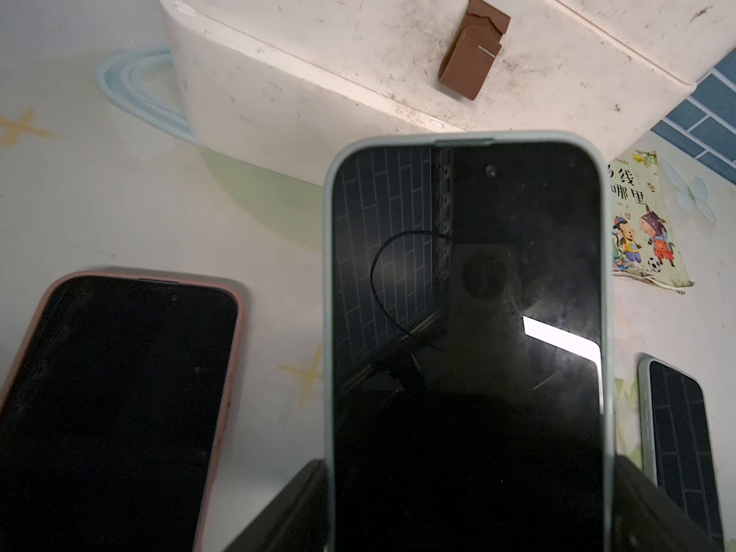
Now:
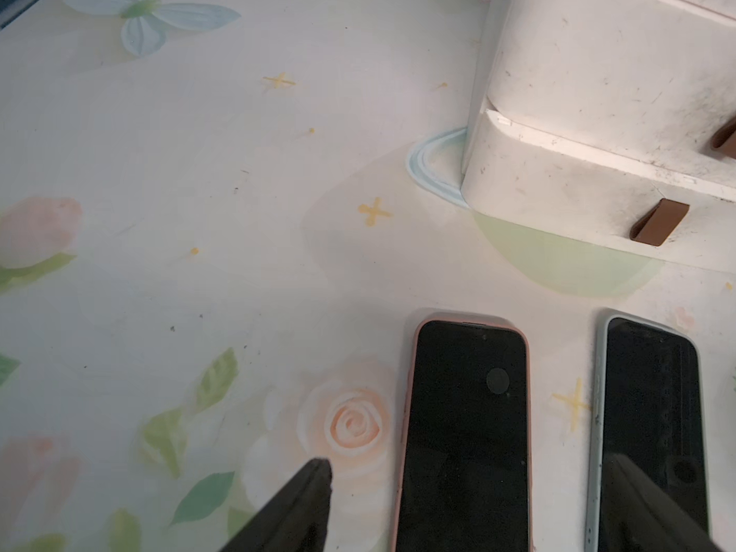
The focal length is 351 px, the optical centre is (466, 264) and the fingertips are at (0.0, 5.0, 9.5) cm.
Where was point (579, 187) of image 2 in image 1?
[315, 119]
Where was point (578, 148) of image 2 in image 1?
[295, 63]
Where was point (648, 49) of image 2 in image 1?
out of view
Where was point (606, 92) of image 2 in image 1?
out of view
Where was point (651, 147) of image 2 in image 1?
[382, 74]
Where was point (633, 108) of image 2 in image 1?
[341, 14]
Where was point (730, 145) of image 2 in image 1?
[451, 76]
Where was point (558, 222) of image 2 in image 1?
[314, 169]
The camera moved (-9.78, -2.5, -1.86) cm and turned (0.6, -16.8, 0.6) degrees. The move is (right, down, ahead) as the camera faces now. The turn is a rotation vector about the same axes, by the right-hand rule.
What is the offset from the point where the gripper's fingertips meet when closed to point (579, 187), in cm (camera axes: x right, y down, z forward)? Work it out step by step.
Match in image 1: (315, 119)
Lens distortion: small
With the camera's turn undone = (315, 119) rotated by (-0.6, 16.8, -0.6) degrees = (425, 135)
Parallax in x = 425 - 579 = -154 px
Pixels from centre = 425 - 466 = -41 px
Depth = (focal length * move right - pixels from centre * move ahead) / parallax = (351 * (-9.78) - (-41) * (-1.86)) / (-154) = (-3432.78 - 76.26) / (-154) = -3509.04 / (-154) = 22.8 cm
Right of the camera: about 7.4 cm
Down from the camera: about -4.7 cm
From the fingertips = (right, down, depth) - fingertips = (7.4, -4.7, 22.8) - (0.0, 5.0, 9.5) = (7.4, -9.7, 13.3) cm
Is that point where the fingertips would close? no
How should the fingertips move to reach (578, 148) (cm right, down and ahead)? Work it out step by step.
Match in image 1: (295, 63)
Lens distortion: small
With the camera's turn undone = (295, 63) rotated by (-0.6, 16.8, -0.6) degrees = (408, 87)
Parallax in x = 408 - 578 = -170 px
Pixels from centre = 408 - 466 = -58 px
Depth = (focal length * move right - pixels from centre * move ahead) / parallax = (351 * (-9.78) - (-58) * (-1.86)) / (-170) = (-3432.78 - 107.88) / (-170) = -3540.66 / (-170) = 20.8 cm
Right of the camera: about 6.7 cm
Down from the camera: about -6.5 cm
From the fingertips = (right, down, depth) - fingertips = (6.7, -6.5, 20.8) - (0.0, 5.0, 9.5) = (6.7, -11.5, 11.3) cm
Is that point where the fingertips would close? no
